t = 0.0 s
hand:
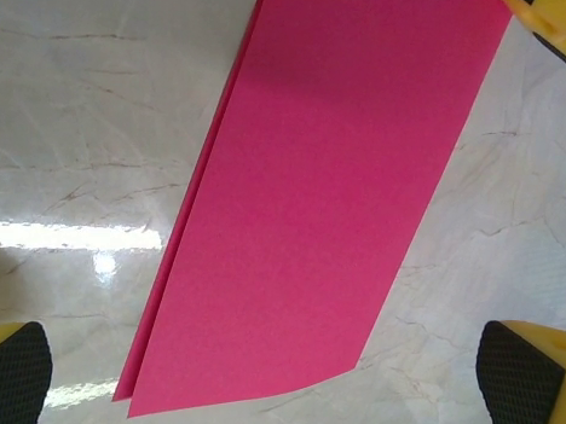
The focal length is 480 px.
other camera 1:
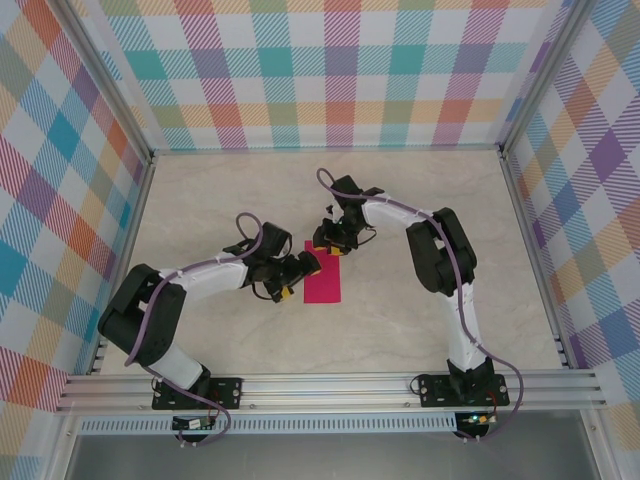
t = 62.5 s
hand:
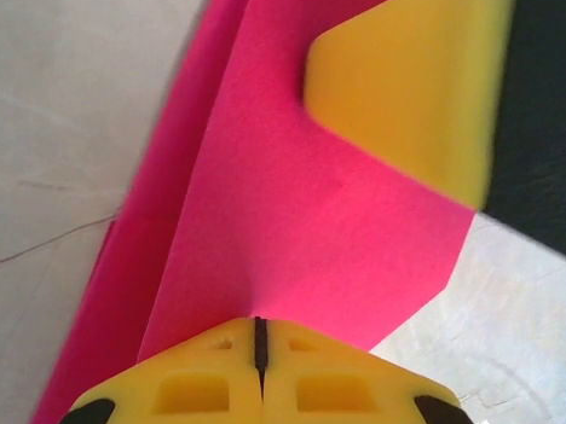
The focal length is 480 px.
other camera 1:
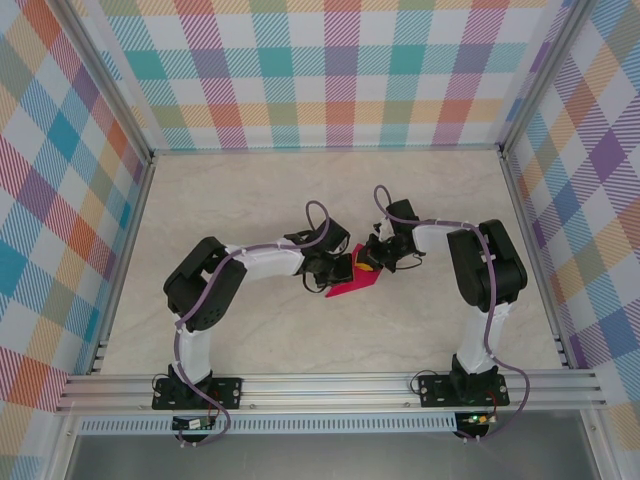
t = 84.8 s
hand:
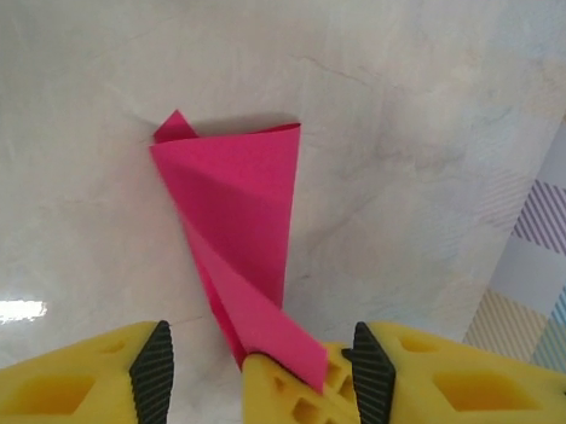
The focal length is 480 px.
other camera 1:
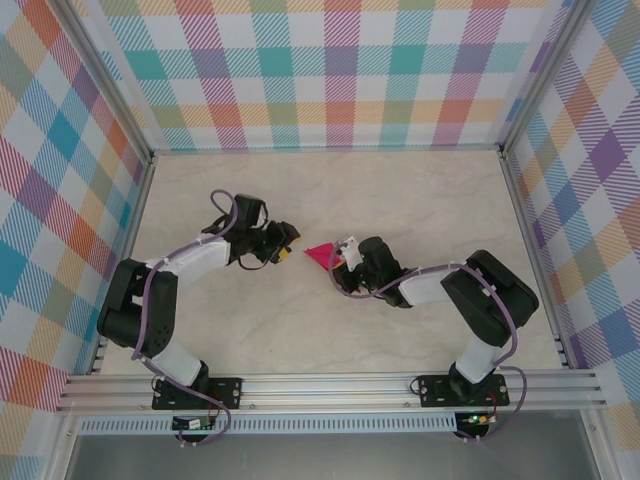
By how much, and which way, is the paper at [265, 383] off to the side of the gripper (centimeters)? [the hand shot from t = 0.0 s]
right: 0.2 centimetres
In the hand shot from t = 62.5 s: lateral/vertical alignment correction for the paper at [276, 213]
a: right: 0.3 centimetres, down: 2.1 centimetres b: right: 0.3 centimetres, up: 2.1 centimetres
b
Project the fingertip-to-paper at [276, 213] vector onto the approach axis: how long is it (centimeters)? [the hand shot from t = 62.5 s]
1.6 centimetres
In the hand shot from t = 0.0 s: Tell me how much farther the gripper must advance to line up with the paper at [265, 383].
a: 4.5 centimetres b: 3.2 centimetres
a
